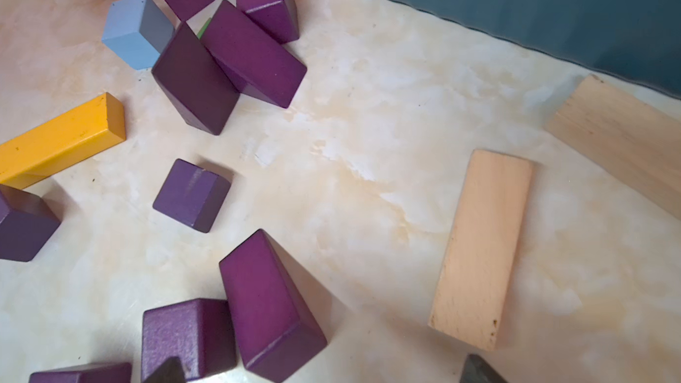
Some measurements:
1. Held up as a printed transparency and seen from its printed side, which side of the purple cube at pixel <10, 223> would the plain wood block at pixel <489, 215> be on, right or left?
right
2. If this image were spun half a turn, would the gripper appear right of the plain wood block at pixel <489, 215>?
yes
